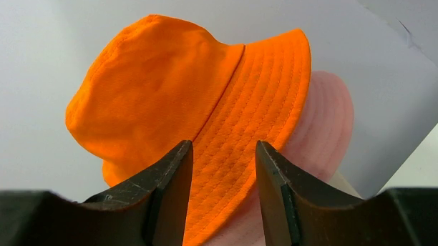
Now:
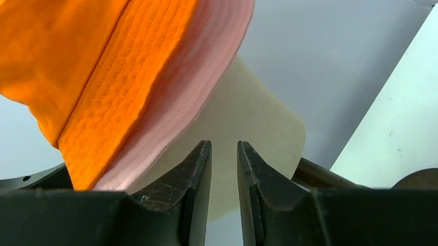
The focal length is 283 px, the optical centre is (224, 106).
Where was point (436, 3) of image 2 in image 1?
out of view
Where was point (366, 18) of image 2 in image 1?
[400, 85]
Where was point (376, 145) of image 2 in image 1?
hidden
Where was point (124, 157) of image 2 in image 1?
[223, 237]
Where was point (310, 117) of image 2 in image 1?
hidden
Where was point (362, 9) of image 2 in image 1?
[398, 76]
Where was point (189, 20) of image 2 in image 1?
[302, 102]
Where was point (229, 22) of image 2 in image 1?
[332, 104]
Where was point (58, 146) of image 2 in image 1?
hidden
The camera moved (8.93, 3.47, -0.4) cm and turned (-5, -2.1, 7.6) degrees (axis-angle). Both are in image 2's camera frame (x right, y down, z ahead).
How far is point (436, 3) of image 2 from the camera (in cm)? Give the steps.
Same point in image 1: out of view, so can't triangulate
Depth by eye: about 50.9 cm
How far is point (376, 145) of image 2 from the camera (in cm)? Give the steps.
Same point in image 1: hidden, so can't triangulate
Depth by eye: about 48.4 cm
